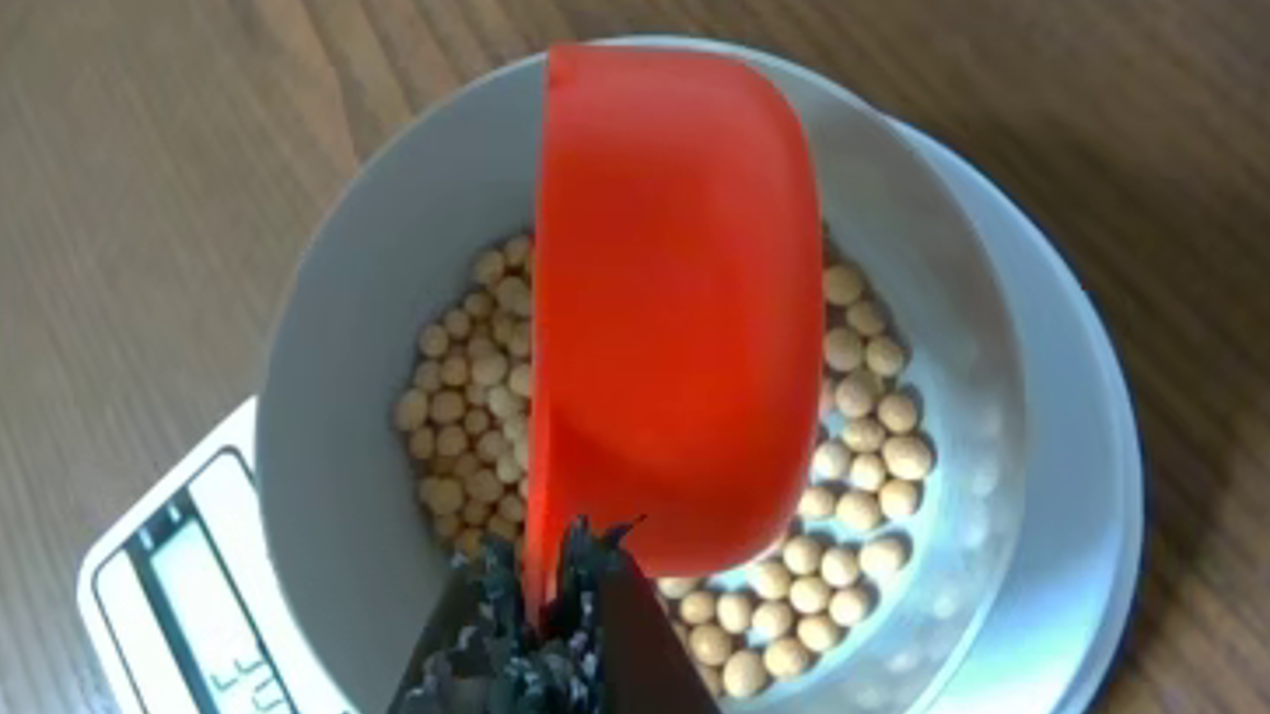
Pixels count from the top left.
Longest visible extent of the red scoop? Roughly is fine.
=> 58 millimeters, roughly.
Distance of the red scoop located at column 680, row 302 relative to the bowl located at column 330, row 372? Roughly is fine.
=> Straight line: 103 millimeters.
